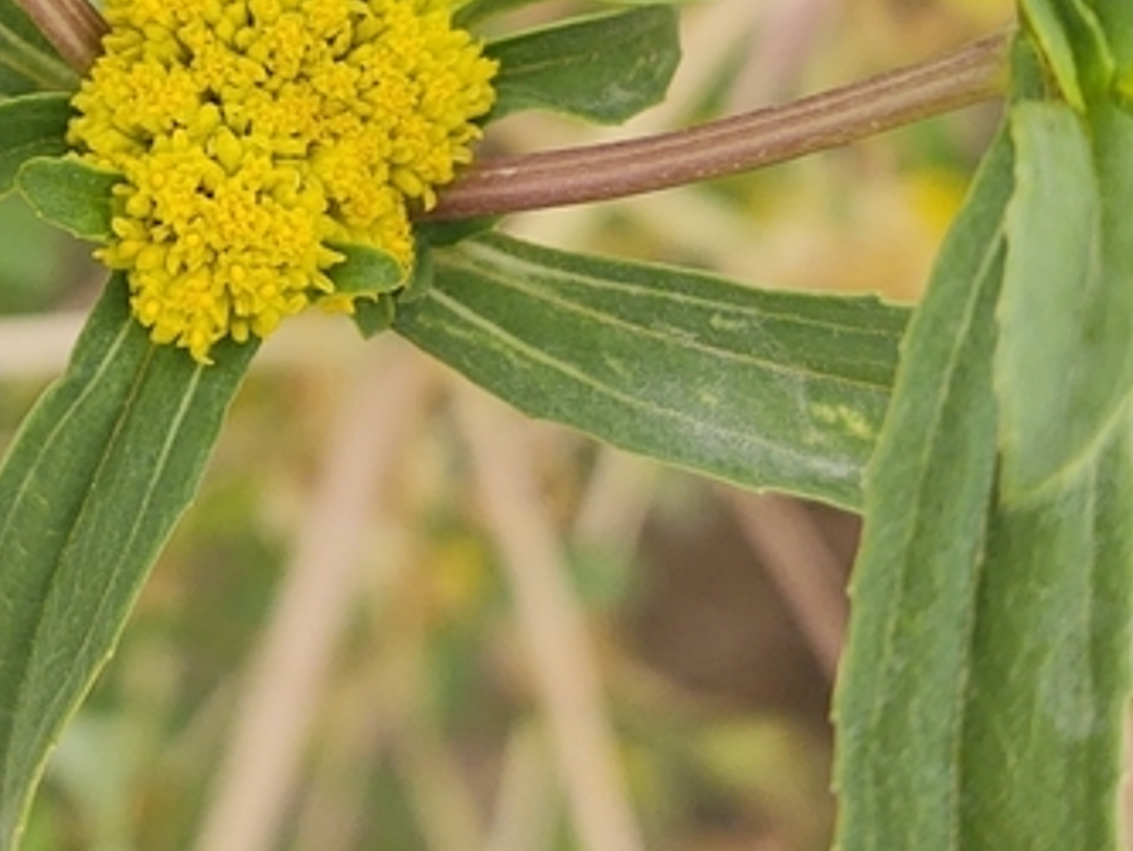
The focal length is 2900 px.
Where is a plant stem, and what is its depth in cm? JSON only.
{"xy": [719, 137], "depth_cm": 10.5}
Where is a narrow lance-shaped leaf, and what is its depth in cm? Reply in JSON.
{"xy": [974, 723], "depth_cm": 10.2}
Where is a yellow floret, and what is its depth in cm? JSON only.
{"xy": [280, 93], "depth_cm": 10.7}
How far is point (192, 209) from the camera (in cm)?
10.6
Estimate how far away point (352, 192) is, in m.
0.11
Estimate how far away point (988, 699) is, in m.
0.10
